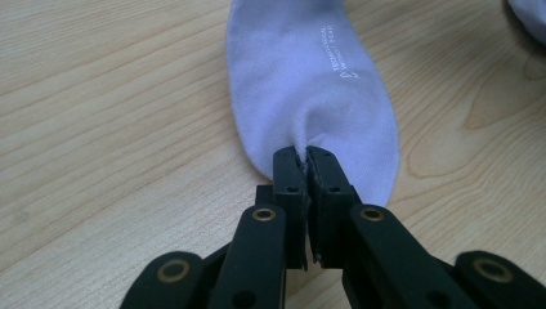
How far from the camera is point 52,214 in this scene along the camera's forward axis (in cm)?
10.7

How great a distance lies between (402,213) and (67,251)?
13.2 cm

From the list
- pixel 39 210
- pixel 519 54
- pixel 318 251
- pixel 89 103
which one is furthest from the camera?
pixel 519 54

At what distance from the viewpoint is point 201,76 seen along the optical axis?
0.14 metres

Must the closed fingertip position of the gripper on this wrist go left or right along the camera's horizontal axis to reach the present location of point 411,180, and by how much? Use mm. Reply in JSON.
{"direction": "right", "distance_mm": 52}

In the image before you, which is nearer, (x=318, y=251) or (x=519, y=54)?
(x=318, y=251)

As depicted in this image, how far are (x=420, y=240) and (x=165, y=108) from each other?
125mm

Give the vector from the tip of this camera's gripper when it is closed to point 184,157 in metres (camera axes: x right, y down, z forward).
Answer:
(-0.048, -0.006, 0.007)

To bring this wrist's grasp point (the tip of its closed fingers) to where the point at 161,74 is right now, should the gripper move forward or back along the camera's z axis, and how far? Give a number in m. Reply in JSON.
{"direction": "forward", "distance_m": 0.024}

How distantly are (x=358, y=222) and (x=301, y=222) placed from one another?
15 mm

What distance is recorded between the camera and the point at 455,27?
6.56 inches

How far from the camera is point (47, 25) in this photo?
14.4 cm

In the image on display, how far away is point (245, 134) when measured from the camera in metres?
0.11

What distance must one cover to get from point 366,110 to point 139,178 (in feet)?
0.32

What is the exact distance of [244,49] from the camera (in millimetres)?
119

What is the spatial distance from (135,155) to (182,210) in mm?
32

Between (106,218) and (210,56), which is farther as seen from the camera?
(210,56)

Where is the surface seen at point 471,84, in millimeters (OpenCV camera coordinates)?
(107, -38, 149)

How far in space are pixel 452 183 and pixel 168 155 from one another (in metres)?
0.13

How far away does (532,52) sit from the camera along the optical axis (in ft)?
0.54

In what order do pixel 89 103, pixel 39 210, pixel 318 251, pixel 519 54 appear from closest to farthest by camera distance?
pixel 318 251, pixel 39 210, pixel 89 103, pixel 519 54

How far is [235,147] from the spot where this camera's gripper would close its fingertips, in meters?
0.03

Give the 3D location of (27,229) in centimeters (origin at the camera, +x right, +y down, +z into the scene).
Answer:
(-9.2, 2.8, 10.4)

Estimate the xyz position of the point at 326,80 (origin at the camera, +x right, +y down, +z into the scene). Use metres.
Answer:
(0.021, -0.030, 0.113)

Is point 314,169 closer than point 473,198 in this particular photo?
Yes

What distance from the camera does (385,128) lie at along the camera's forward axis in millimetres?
112

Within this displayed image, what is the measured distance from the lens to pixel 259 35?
0.12m
